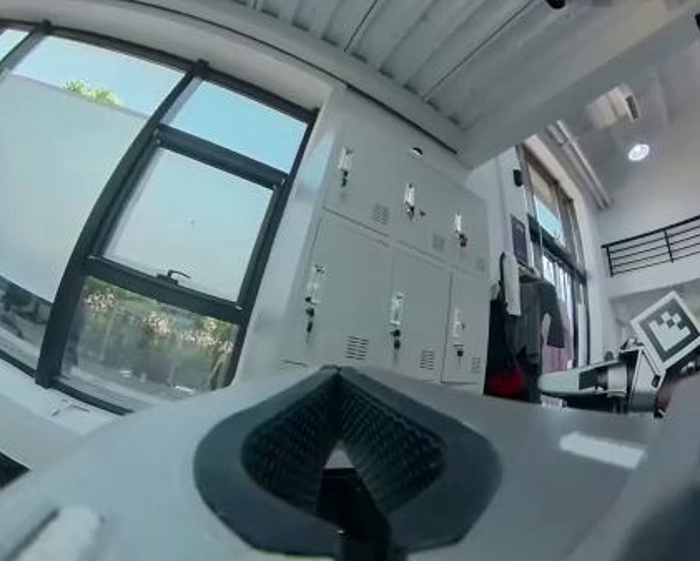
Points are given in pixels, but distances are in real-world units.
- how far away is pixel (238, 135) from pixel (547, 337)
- 8 feet
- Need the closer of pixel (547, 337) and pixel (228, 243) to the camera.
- Pixel (228, 243)
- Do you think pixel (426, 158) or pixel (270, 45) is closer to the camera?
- Pixel (270, 45)
